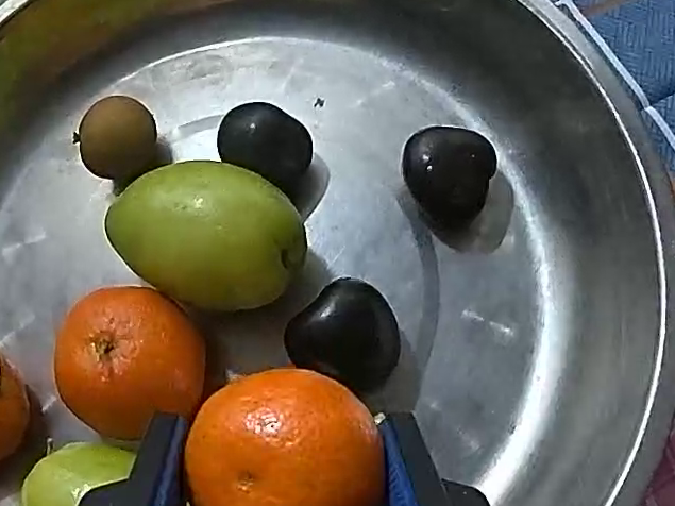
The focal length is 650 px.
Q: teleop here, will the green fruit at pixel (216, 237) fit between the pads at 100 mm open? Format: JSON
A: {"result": true}
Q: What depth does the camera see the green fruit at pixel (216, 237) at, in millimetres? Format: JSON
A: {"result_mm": 152}
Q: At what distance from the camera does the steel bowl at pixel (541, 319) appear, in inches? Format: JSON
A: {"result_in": 6.5}
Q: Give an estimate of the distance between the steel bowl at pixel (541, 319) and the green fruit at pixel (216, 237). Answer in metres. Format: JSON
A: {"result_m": 0.089}
